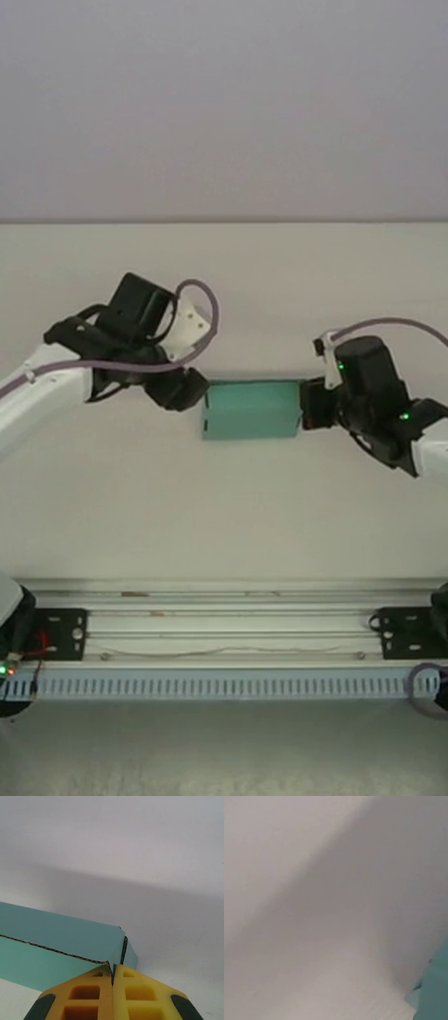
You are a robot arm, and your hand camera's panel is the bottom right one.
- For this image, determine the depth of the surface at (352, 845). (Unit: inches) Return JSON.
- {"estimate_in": 9.7}
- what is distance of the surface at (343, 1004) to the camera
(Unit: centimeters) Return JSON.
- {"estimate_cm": 22.9}
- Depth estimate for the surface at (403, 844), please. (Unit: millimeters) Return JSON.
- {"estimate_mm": 243}
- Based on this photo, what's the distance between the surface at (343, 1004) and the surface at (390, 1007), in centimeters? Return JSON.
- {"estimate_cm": 2.9}
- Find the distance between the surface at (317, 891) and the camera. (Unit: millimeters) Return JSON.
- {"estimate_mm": 242}
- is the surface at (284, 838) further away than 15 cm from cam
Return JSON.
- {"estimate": true}
